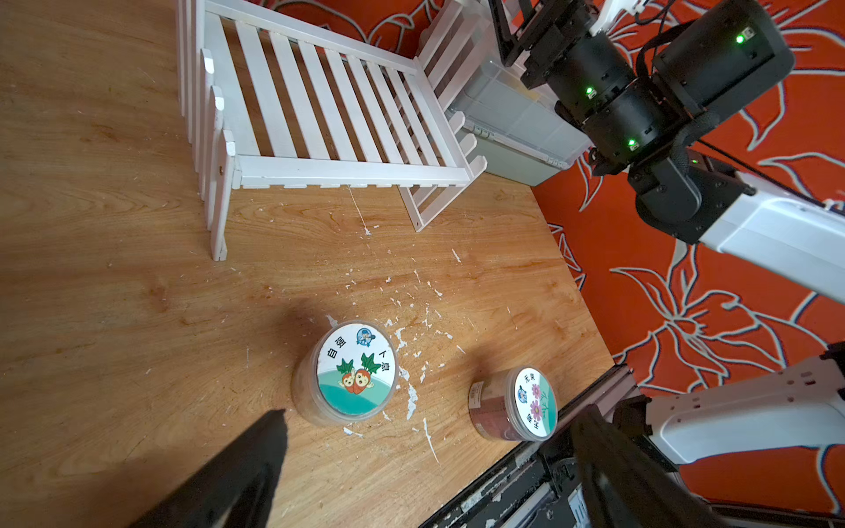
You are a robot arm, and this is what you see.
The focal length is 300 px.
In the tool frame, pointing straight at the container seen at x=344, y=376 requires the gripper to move down.
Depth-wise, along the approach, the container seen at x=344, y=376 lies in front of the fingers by 125 mm.
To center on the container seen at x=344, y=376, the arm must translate left.
